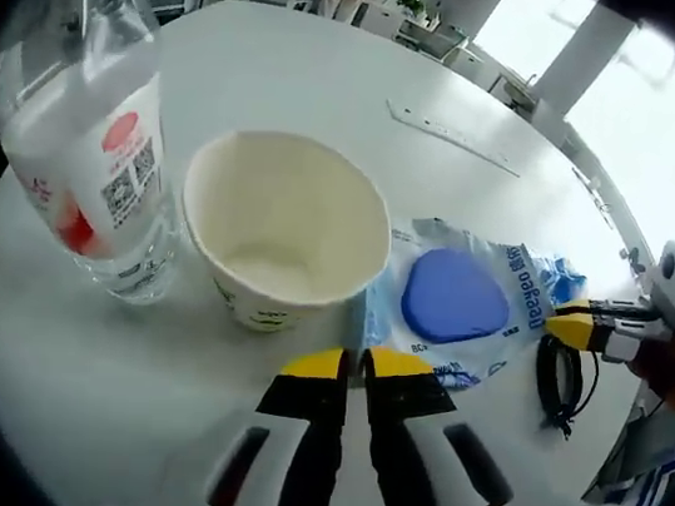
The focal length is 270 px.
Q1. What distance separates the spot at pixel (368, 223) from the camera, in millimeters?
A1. 97 millimeters

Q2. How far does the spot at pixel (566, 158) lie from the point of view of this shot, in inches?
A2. 39.5 inches

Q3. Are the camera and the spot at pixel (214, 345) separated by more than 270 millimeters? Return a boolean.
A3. false

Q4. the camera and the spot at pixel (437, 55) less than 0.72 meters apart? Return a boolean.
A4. false

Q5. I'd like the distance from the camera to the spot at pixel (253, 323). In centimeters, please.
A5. 11.4 centimeters

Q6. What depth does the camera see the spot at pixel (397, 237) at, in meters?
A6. 0.190 meters

